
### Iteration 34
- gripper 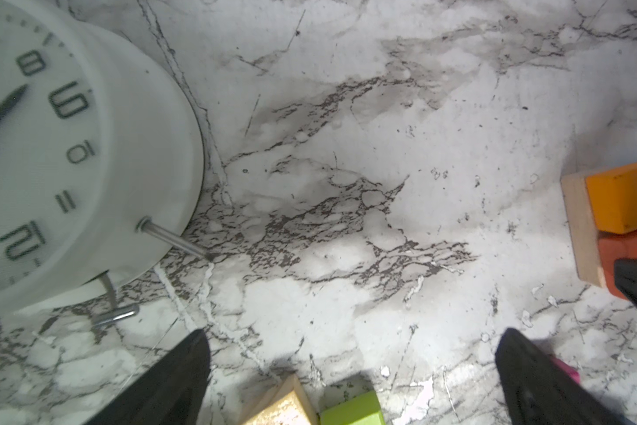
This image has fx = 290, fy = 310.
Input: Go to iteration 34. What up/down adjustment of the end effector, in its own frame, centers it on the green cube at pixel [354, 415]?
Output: Down: 7.2 cm

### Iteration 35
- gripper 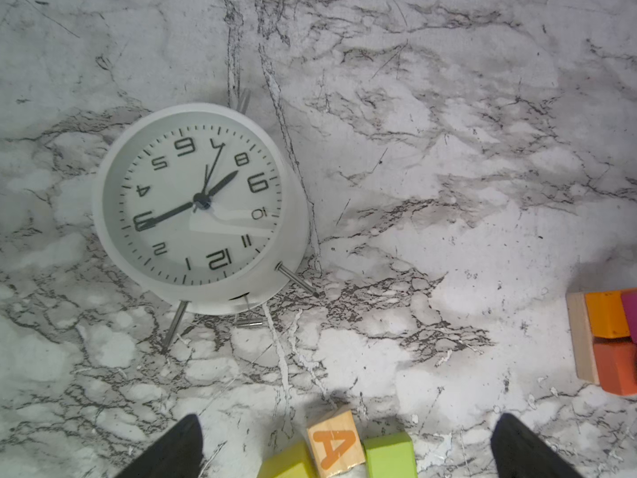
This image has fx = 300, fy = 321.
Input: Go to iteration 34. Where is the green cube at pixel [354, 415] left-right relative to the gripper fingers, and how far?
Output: Right: 0.2 cm
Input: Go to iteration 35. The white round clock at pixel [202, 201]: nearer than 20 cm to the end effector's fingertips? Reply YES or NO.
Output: YES
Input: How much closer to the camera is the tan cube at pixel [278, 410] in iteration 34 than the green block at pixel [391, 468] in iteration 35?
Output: 4.9 cm
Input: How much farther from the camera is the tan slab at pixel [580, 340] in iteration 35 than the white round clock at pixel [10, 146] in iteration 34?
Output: 11.7 cm
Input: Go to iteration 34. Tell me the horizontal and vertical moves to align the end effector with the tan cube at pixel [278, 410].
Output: Left: 3.3 cm, down: 6.2 cm
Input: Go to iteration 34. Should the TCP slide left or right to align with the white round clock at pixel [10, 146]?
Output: Left
